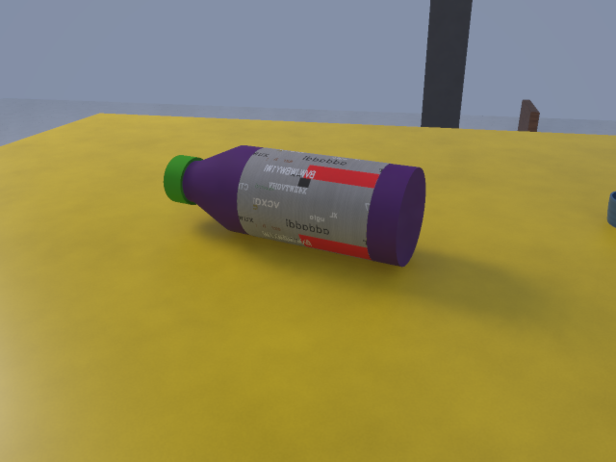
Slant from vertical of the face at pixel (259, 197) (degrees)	16
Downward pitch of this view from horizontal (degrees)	24
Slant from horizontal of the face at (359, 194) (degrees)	52
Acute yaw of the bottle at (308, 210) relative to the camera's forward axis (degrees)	63
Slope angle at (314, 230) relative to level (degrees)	78
